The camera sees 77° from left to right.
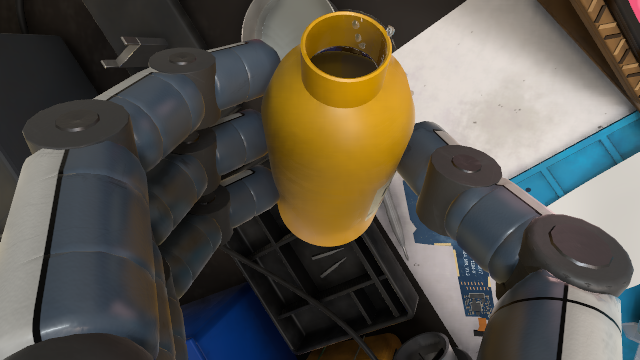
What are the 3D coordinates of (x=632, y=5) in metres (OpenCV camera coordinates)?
(0.118, -0.066, 0.152)

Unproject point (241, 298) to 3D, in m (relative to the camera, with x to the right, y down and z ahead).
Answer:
(-0.064, 0.096, 0.325)

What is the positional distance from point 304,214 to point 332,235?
0.067 ft

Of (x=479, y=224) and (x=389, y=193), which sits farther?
(x=389, y=193)

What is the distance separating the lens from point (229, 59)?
0.105 m

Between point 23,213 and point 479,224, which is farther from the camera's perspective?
point 479,224

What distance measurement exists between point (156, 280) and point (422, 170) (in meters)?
0.076

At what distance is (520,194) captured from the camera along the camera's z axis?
10.2 centimetres

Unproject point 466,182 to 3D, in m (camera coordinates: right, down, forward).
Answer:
(0.038, 0.001, 0.104)

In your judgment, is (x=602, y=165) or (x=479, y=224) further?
(x=602, y=165)

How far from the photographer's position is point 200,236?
4.67 inches

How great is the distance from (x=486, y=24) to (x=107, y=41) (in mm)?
293

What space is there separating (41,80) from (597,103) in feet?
1.242

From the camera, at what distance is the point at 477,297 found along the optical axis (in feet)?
0.905

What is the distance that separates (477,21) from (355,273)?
7.42 inches

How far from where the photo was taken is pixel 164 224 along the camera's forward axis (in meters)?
0.097

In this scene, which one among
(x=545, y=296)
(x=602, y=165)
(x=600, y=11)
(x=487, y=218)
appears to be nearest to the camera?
(x=545, y=296)

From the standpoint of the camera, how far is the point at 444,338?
0.246 metres

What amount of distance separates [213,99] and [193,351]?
0.225 m

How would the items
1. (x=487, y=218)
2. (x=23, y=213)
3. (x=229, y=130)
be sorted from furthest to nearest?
(x=229, y=130), (x=487, y=218), (x=23, y=213)

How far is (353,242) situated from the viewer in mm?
276

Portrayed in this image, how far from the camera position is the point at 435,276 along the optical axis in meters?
0.285

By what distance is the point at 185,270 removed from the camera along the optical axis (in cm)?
11.2
